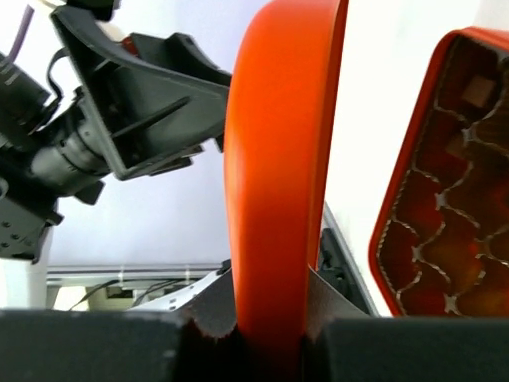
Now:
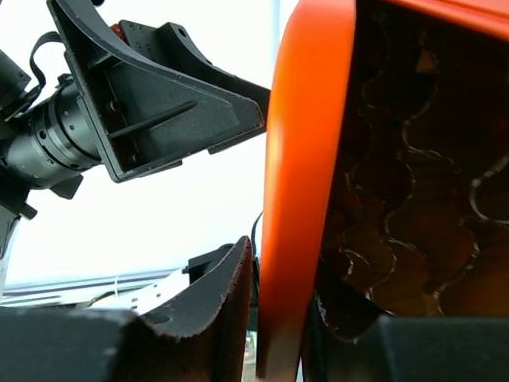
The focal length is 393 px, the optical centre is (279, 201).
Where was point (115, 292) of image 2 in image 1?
[120, 280]
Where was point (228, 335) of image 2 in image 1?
on the gripper
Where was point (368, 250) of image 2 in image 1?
[445, 265]
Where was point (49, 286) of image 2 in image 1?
[56, 268]
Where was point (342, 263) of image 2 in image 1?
[405, 275]
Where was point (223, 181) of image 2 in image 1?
hidden
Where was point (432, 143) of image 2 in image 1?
out of view
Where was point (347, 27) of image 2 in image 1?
moved
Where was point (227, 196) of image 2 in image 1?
hidden
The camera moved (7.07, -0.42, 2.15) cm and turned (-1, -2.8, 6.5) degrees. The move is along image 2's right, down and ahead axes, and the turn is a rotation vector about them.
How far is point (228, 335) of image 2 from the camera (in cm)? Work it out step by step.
Match in image 1: it moves with the camera, so can't triangulate
Estimated depth ≈ 7.9 cm
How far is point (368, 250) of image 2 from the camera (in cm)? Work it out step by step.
Match in image 1: (445, 265)
Lens distortion: small
Without the rotation = (445, 265) rotated by (1, 2.8, -6.5) degrees = (474, 239)
Shift in x = 474 - 368 = 106 px
Pixels from centre = 474 - 279 = 195 px
Depth = (focal length × move right - pixels from centre × move ahead) / shift = (393 × 7.07 - 195 × 2.15) / 106 = (2778.51 - 419.25) / 106 = 2359.26 / 106 = 22.3 cm
